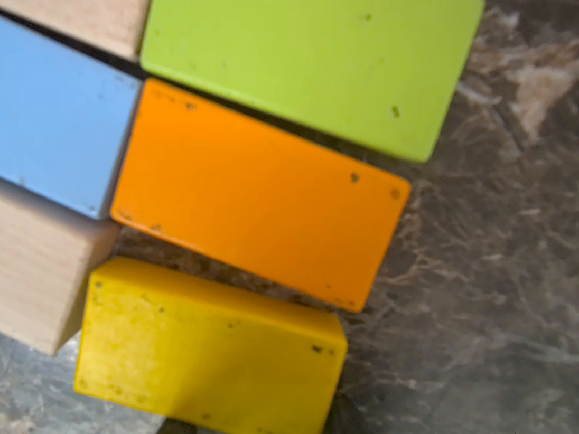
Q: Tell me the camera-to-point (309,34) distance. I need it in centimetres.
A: Depth: 6.8 centimetres.
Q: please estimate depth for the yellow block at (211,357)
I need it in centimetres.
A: 7.9 centimetres from the camera.
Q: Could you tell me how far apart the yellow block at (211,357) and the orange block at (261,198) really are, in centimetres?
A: Close to 3.6 centimetres.
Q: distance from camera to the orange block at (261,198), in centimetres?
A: Estimated at 7.3 centimetres.
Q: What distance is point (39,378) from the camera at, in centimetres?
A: The camera is 9.4 centimetres from point (39,378).
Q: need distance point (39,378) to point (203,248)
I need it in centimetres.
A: Straight line: 6.6 centimetres.
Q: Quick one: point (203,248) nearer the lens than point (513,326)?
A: Yes
